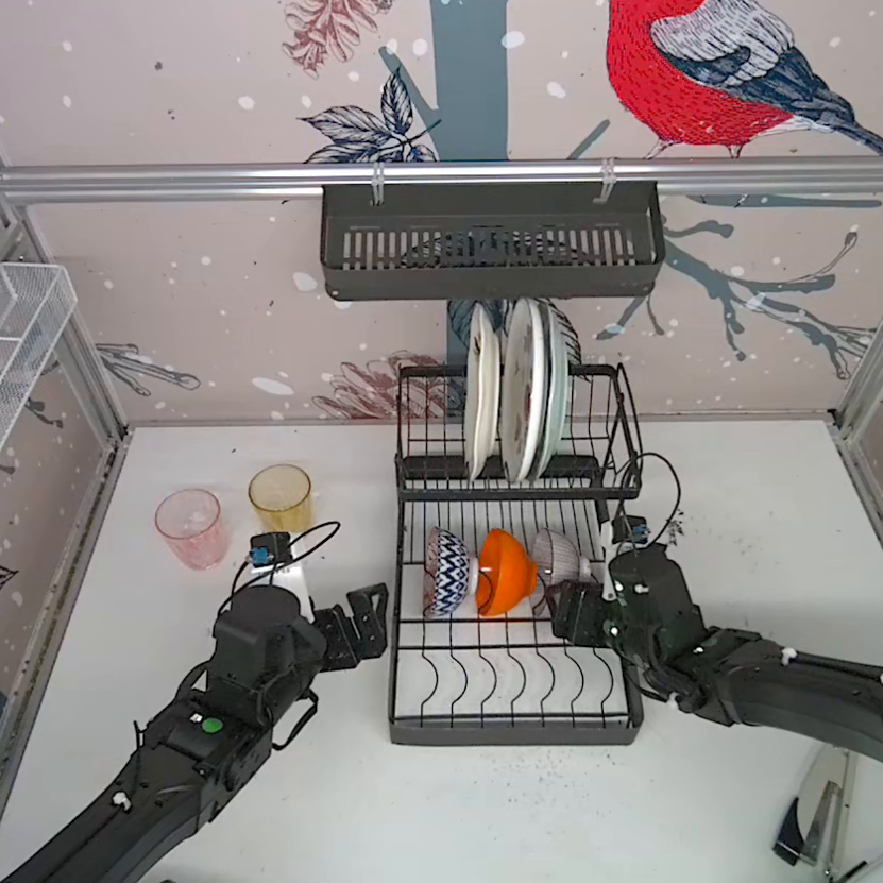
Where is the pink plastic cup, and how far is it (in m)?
(194, 532), 1.002 m
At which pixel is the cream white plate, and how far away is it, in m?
(482, 358), 0.761 m
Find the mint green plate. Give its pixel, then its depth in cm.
(543, 345), 76.7 cm
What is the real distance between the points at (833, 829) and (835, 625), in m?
0.27
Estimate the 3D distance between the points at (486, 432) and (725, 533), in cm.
48.8
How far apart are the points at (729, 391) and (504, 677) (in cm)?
61.7
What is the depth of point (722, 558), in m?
1.09
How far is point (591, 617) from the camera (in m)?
0.83
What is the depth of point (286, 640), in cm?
63.3
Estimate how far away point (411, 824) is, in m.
0.84
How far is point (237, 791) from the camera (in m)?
0.60
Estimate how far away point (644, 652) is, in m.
0.74
